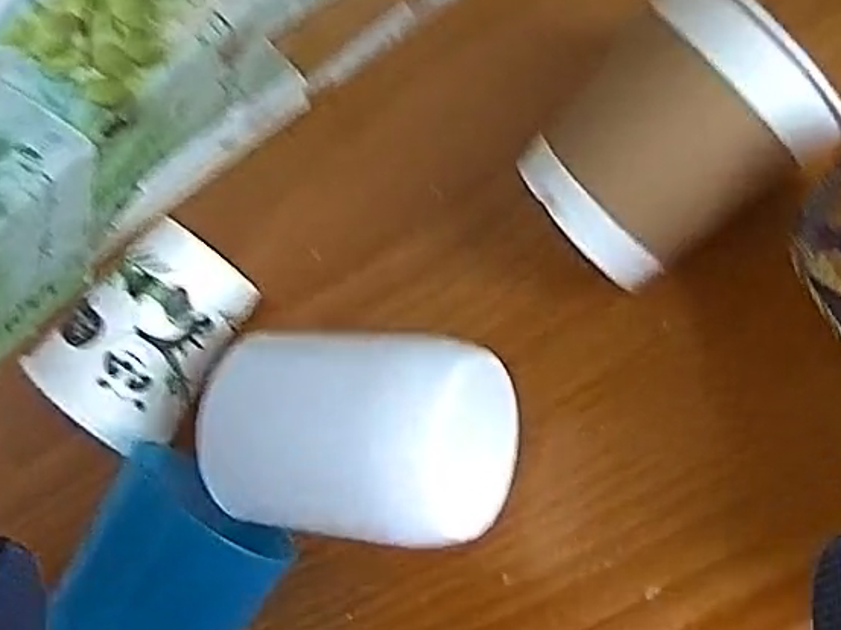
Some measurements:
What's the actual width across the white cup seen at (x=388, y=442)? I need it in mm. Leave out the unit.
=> 61
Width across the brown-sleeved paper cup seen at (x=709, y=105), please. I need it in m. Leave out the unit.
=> 0.058
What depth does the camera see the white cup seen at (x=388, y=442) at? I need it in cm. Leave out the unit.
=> 26.0
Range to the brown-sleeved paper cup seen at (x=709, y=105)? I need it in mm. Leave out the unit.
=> 242
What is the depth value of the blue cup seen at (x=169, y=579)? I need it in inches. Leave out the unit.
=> 11.2
